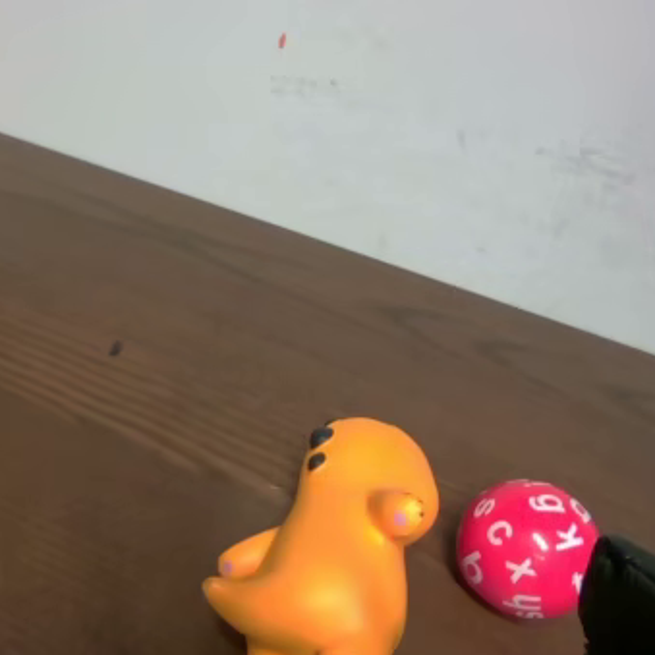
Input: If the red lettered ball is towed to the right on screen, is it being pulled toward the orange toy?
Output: No.
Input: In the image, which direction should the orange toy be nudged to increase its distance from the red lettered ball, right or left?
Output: Left.
